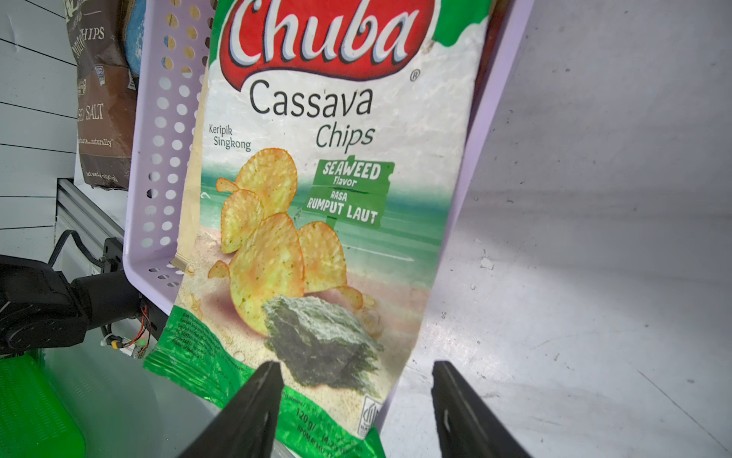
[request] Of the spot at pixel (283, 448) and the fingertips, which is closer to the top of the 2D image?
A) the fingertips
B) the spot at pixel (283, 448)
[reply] A
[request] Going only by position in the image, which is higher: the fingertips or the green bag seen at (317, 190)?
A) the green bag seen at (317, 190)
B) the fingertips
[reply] A
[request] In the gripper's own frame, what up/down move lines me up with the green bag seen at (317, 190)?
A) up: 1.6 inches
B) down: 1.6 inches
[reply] A
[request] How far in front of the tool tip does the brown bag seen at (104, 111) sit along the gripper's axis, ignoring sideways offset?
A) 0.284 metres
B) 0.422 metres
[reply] A
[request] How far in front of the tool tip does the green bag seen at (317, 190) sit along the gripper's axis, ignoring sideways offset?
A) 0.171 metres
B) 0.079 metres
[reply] B
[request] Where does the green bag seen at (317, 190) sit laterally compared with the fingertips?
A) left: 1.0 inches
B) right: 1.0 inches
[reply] A
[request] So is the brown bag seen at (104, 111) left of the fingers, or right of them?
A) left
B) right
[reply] A
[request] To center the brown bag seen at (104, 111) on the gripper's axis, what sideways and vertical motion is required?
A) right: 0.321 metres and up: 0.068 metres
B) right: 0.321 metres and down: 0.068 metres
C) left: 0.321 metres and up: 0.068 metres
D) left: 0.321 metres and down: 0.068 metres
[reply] C
